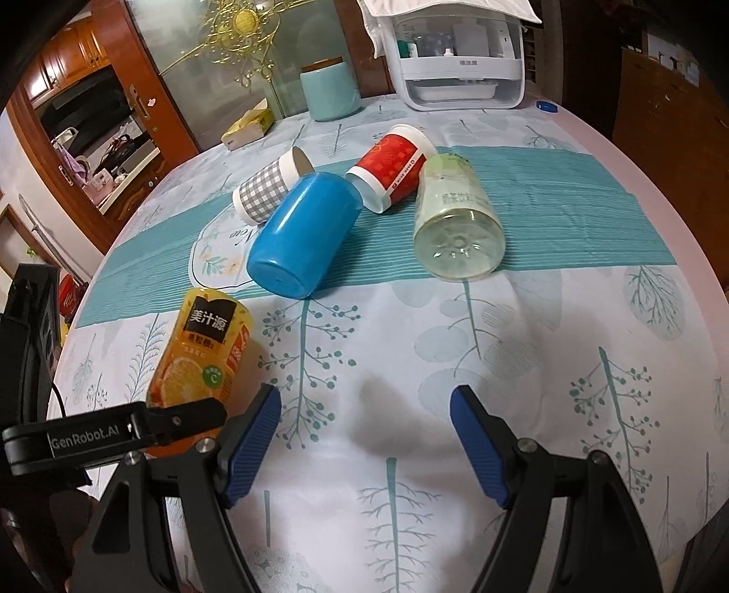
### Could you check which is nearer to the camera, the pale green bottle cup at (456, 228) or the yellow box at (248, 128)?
pale green bottle cup

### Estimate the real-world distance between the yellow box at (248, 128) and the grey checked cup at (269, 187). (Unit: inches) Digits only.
16

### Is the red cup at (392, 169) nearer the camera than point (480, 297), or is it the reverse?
point (480, 297)

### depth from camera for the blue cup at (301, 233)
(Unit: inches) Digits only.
8

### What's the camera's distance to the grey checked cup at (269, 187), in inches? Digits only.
10

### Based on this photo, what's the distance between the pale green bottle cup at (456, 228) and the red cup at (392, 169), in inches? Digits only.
4

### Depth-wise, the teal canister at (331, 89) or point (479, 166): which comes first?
point (479, 166)

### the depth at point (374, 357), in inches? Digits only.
7

